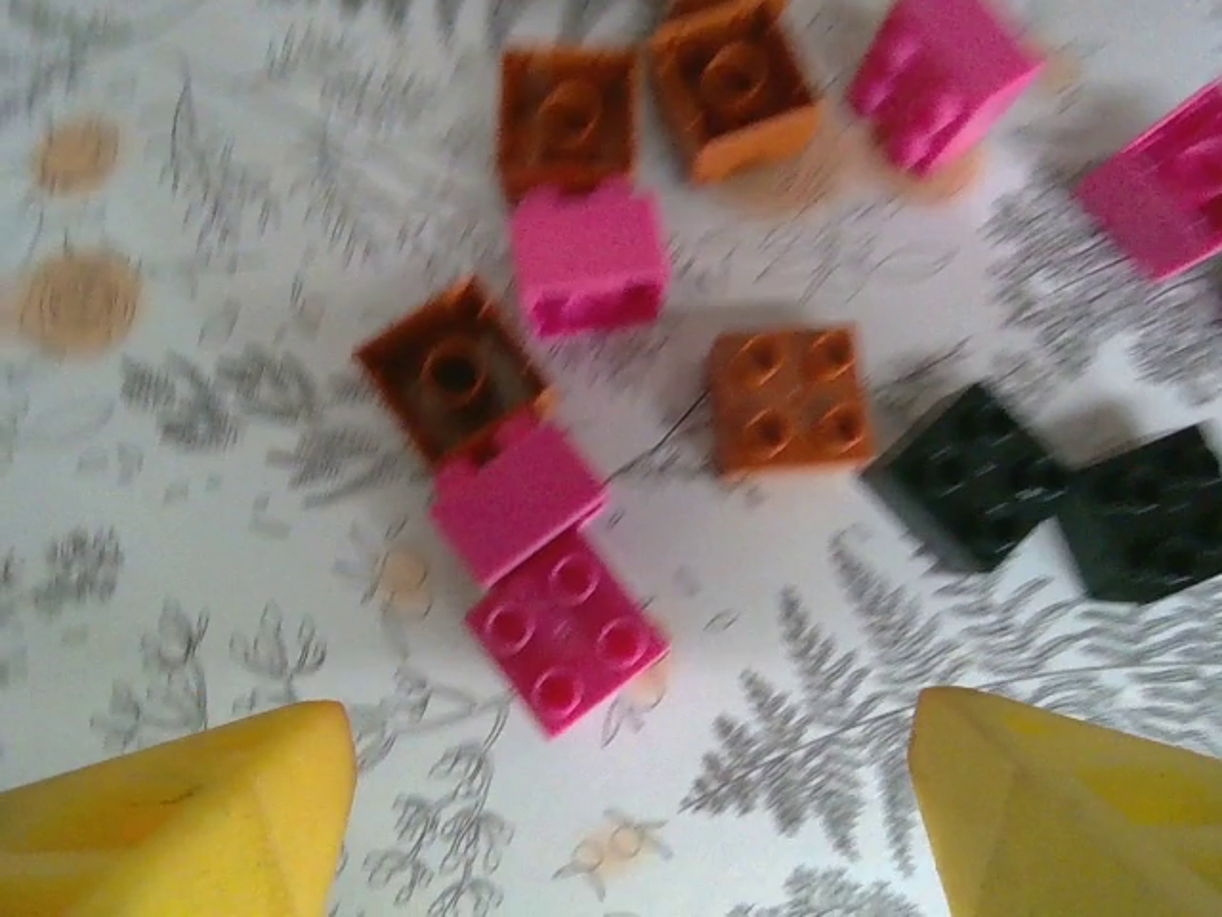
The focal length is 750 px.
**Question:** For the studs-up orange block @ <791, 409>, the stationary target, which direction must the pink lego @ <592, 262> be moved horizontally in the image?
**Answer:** right

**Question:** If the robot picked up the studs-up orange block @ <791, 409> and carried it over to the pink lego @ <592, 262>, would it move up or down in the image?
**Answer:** up

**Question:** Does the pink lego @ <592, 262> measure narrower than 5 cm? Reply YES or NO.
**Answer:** YES

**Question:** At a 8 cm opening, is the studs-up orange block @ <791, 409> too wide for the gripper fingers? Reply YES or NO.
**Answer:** NO

